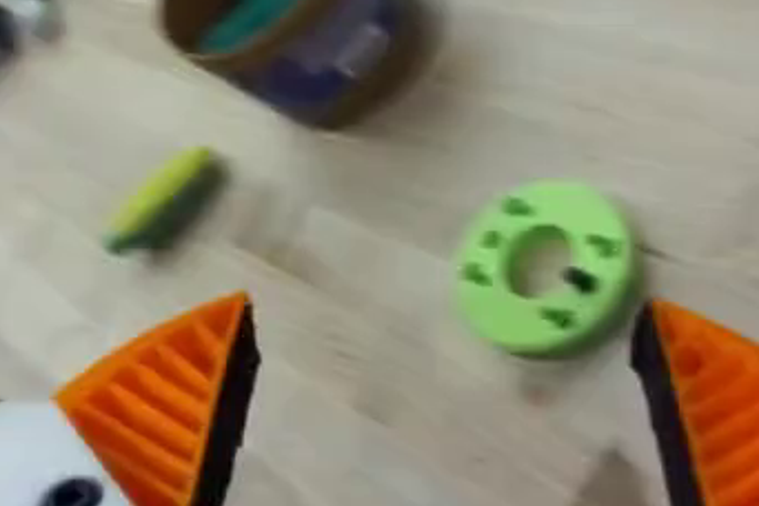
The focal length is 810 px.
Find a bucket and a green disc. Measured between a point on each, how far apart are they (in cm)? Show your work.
Bucket: at (325, 61), depth ≈ 45.5 cm
Green disc: at (547, 325), depth ≈ 37.6 cm
Offset in the image plane ≈ 18.3 cm
Depth offset = 45.5 - 37.6 = 7.9 cm
Straight-line distance = √(offset in the image plane² + depth offset²) = √(18.3² + 7.9²) = 19.9 cm
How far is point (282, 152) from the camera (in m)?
0.529
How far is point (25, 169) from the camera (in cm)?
66.5
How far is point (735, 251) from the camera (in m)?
0.366
